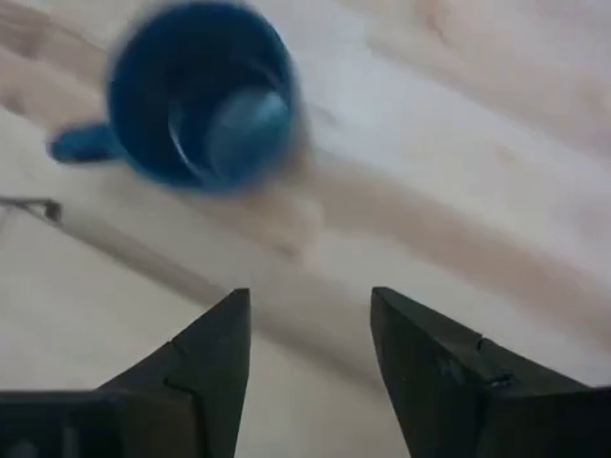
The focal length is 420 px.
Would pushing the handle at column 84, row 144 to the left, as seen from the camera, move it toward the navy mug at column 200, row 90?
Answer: no
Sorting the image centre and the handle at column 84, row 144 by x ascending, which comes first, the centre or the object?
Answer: the object
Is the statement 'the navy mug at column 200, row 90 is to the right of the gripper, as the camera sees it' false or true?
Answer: false
